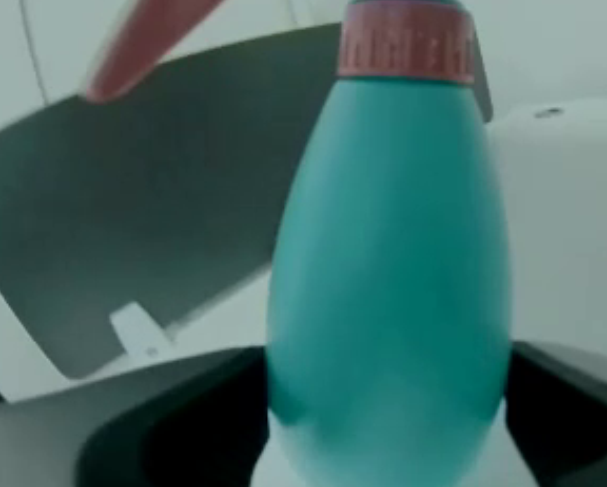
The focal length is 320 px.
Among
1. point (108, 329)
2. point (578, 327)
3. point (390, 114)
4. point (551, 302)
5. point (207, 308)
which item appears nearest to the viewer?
point (390, 114)

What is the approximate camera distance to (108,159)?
0.272 metres

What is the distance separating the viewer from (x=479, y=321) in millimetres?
59

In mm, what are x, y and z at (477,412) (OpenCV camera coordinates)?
(38, 41, 63)

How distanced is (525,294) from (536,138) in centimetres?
36.5

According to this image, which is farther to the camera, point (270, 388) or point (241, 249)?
point (241, 249)

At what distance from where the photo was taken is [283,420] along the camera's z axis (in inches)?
3.21

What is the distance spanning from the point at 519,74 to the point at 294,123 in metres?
0.608

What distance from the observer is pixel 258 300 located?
0.338 metres

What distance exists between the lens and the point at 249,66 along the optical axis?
310mm

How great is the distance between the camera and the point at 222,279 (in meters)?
0.353

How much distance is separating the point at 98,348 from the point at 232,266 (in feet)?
0.521

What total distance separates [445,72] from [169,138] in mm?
295

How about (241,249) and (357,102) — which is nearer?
(357,102)

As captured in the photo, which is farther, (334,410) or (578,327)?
(578,327)

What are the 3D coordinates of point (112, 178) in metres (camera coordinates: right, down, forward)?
(-0.176, -0.054, 0.278)

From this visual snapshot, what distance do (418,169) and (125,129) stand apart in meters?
0.301

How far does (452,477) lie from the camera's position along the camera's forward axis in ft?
0.230

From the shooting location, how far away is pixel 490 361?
0.063 m

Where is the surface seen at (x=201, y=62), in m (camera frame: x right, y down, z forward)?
(-0.109, -0.175, 0.287)

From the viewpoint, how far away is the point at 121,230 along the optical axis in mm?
291

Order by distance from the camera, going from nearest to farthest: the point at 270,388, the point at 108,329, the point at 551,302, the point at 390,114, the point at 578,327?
the point at 390,114, the point at 270,388, the point at 578,327, the point at 551,302, the point at 108,329

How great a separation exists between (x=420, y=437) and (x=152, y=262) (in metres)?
0.302
